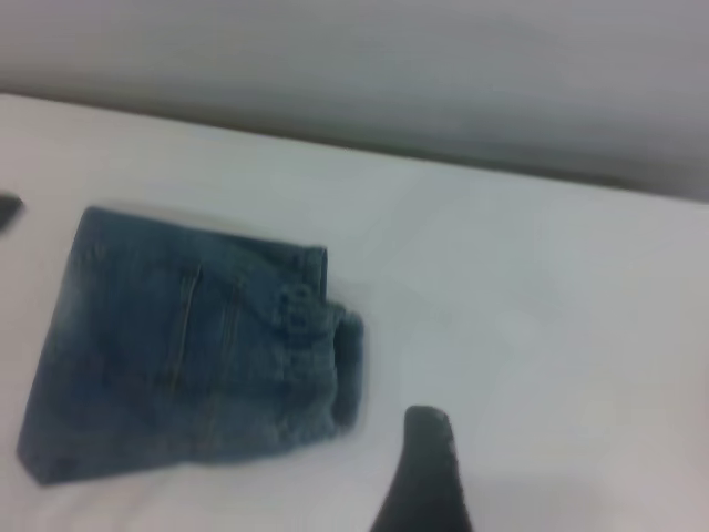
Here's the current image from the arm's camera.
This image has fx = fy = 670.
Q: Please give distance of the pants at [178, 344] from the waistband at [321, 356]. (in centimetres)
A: 12.5 centimetres
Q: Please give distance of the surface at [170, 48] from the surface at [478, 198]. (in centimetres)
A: 35.3 centimetres
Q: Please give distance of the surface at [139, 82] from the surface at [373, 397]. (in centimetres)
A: 45.7 centimetres
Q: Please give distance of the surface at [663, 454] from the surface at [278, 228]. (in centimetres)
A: 39.2 centimetres
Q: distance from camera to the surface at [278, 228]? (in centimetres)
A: 65.6 centimetres
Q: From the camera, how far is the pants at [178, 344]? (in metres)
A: 0.570 metres
